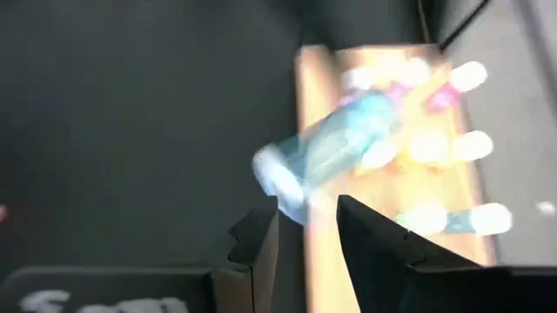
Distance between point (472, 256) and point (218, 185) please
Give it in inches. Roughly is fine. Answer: Roughly 12 inches
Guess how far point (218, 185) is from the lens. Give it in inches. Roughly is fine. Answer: Roughly 14 inches
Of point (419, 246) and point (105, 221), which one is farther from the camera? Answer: Point (105, 221)
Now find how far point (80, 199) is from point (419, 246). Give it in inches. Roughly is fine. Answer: Roughly 16 inches
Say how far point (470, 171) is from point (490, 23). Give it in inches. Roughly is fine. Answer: Roughly 67 inches
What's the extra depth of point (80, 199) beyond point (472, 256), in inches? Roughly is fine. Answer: Roughly 2 inches
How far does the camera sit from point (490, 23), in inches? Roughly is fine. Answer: Roughly 60 inches
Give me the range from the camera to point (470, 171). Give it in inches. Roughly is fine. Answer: Roughly 13 inches
